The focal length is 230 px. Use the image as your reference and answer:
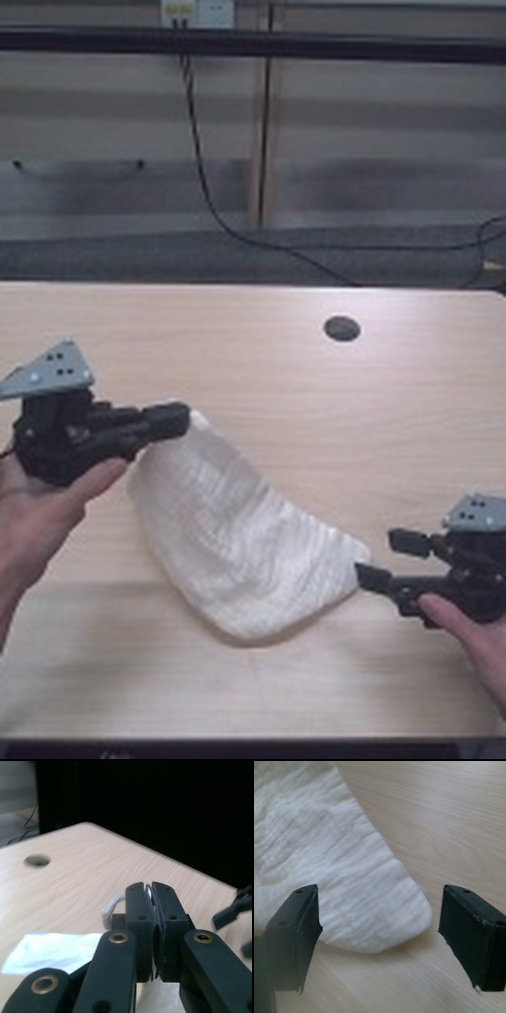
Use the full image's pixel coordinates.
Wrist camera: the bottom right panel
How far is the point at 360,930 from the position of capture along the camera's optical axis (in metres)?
0.161

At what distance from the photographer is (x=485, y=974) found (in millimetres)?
75

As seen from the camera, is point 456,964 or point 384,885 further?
point 384,885

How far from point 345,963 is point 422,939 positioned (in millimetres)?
56

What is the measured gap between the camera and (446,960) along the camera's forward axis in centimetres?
14.7

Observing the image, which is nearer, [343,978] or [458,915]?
[458,915]

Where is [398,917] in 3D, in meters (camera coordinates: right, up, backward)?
(0.013, -0.021, -0.162)

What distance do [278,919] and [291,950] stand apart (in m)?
0.011

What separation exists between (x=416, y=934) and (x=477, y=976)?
79mm

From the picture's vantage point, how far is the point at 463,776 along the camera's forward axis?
27.0 cm

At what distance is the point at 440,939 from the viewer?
15.6cm

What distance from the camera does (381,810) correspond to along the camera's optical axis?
0.259m

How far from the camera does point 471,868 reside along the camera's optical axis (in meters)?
0.187

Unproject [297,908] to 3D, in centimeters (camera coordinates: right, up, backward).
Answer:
(-2.9, -0.8, -7.7)

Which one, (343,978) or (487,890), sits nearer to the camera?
(343,978)

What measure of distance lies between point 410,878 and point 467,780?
0.158m

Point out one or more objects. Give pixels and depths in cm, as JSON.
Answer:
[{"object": "desk", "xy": [505, 824], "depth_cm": 21.0}]

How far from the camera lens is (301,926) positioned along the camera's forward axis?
0.239 feet
